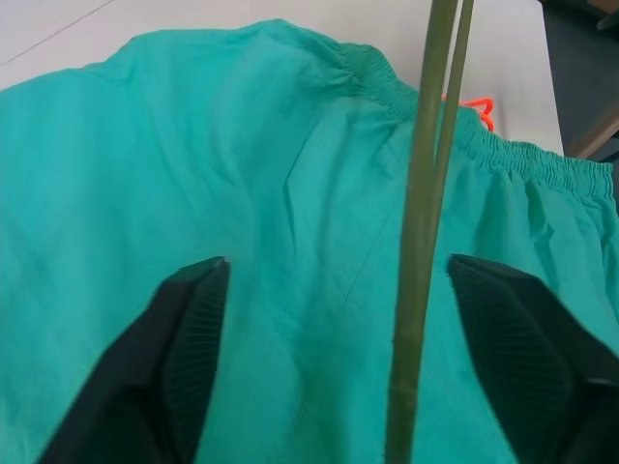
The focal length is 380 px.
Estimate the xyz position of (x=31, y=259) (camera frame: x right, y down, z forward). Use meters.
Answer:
(-0.115, 0.011, 0.156)

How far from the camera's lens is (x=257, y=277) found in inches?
6.74

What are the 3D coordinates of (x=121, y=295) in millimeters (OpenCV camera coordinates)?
(-76, 25, 153)

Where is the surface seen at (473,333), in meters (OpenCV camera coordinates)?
(0.040, 0.024, 0.091)

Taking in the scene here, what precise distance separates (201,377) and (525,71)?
437mm

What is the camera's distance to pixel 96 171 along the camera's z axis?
187 mm

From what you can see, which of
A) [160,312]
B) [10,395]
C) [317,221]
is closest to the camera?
[160,312]

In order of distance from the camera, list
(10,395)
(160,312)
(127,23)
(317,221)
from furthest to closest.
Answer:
1. (127,23)
2. (317,221)
3. (10,395)
4. (160,312)

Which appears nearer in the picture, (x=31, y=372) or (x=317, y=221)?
(x=31, y=372)

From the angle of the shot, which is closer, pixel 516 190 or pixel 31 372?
pixel 31 372

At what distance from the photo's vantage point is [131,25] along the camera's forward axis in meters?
0.284

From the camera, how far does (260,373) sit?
0.482 ft

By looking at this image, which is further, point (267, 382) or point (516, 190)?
point (516, 190)

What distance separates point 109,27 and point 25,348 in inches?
9.61

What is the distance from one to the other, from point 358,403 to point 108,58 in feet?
0.817

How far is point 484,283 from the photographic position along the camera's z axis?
85mm

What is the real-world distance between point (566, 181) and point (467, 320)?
22.2cm

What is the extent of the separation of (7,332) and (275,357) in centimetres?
10.1

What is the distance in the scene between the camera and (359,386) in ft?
0.497

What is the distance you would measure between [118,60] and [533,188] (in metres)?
0.277

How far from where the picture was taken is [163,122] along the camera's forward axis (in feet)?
0.700

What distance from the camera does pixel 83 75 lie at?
224 mm

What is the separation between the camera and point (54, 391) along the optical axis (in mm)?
130
